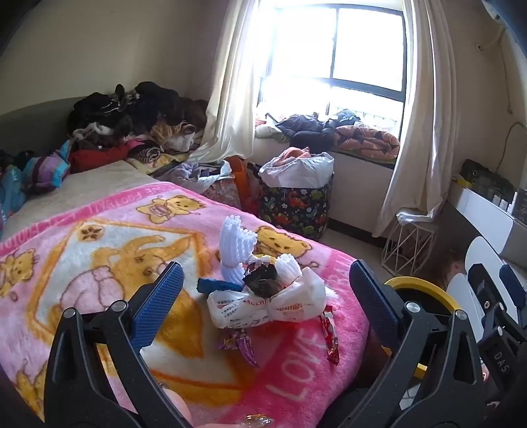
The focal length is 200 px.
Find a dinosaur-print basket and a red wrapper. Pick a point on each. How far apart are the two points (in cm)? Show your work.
Dinosaur-print basket: at (300, 211), depth ≈ 130.5 cm
Red wrapper: at (326, 318), depth ≈ 28.2 cm
Offset in the image plane ≈ 21.6 cm
Depth offset = 130.5 − 28.2 = 102.3 cm
Total distance = √(offset in the image plane² + depth offset²) = √(21.6² + 102.3²) = 104.6 cm
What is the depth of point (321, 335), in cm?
26.9
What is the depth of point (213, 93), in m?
1.667
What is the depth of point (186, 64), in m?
2.030
